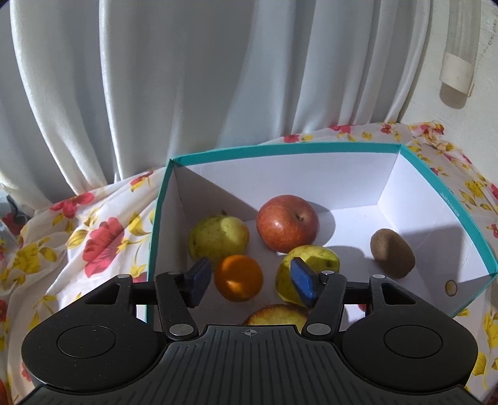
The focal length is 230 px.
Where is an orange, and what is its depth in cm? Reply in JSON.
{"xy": [238, 277], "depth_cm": 17.2}
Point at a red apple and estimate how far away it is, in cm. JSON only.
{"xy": [287, 223], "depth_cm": 23.5}
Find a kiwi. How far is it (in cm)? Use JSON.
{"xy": [392, 257], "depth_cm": 22.7}
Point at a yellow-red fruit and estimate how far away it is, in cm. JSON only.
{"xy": [276, 315], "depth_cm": 16.2}
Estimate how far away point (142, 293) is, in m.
0.090
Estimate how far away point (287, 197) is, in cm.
25.2
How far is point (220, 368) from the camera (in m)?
0.046
